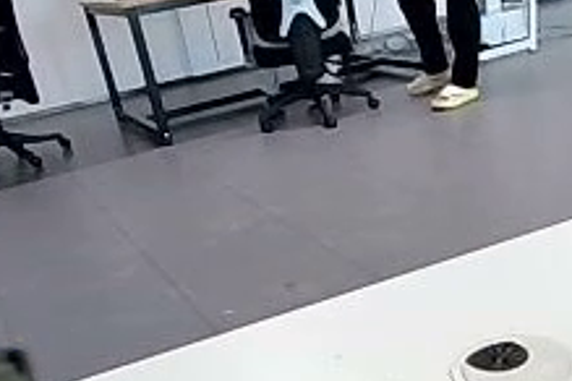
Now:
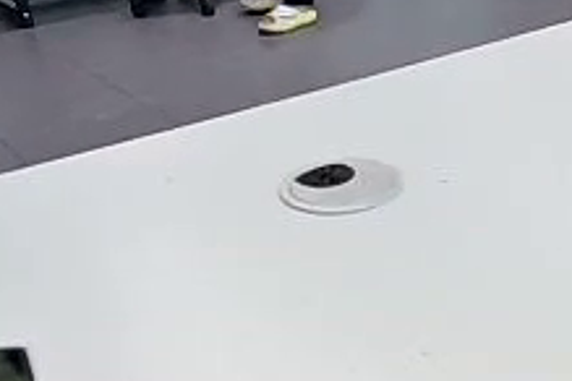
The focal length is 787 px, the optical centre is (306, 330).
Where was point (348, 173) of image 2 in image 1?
[521, 354]
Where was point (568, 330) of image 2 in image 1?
out of view
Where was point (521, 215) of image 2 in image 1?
out of view
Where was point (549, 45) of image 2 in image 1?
out of view
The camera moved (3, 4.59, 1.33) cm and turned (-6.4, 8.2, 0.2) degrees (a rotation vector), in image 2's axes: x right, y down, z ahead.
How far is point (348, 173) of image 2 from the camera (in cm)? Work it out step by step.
Match in image 1: (521, 354)
Lens distortion: small
With the camera's turn undone = (521, 354) rotated by (6.4, -8.2, -0.2) degrees = (404, 266)
Parallax in y = 266 - 173 = 93 px
Pixels from centre = 266 - 330 = -64 px
Depth = (focal length * move down - pixels from centre * move ahead) / parallax = (787 * 4.59 - (-64) * 1.33) / 93 = (3612.33 - (-85.12)) / 93 = 3697.45 / 93 = 39.8 cm
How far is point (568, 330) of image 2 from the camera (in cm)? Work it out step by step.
Match in image 1: out of view, so can't triangulate
Depth: about 28.0 cm
